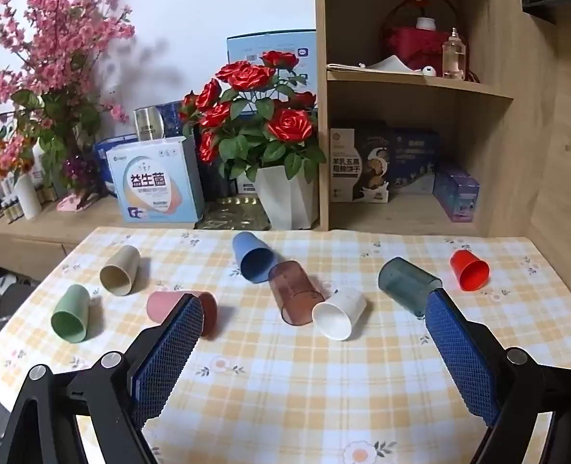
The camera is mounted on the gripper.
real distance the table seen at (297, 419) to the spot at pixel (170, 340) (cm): 30
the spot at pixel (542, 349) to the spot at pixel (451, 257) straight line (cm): 26
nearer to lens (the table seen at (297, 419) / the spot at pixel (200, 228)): table seen at (297, 419)
